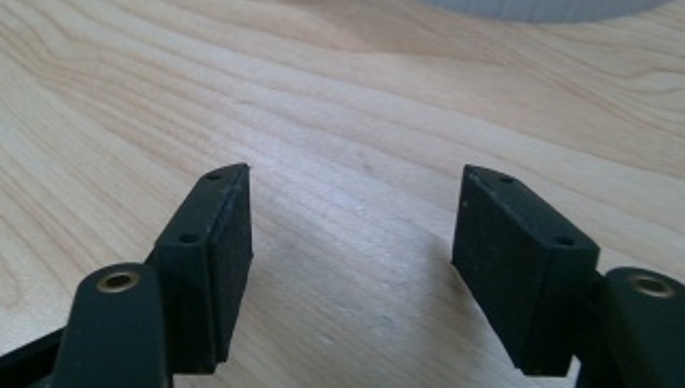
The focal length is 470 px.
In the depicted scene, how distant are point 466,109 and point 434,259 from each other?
4.7cm

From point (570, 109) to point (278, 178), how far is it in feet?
0.281

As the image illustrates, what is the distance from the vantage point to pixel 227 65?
0.142 metres

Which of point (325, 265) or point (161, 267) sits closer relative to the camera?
point (161, 267)

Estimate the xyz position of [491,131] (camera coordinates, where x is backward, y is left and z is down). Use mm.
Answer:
(-132, -42, -18)

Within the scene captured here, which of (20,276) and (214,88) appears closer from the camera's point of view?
(20,276)

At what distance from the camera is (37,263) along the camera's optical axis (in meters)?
0.111

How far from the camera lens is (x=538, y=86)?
0.459ft

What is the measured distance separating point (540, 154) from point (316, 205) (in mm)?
62

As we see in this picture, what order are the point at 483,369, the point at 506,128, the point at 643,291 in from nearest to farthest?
the point at 643,291 < the point at 483,369 < the point at 506,128

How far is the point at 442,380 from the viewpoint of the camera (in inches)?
3.95

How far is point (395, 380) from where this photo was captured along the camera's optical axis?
100 millimetres

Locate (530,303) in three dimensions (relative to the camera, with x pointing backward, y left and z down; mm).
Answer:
(-74, -29, 17)

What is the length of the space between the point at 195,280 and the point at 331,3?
118 millimetres

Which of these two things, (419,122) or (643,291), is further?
(419,122)

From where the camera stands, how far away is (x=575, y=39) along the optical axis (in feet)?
0.490

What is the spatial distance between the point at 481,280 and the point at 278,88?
3.22 inches

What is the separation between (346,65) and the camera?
0.143 m

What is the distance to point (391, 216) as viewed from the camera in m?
0.119

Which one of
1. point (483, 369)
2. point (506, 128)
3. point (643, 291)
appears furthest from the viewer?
point (506, 128)

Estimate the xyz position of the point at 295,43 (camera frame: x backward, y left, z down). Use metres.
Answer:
(-0.147, 0.015, -0.048)

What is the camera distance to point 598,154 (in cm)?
12.9

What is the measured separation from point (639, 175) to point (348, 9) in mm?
99
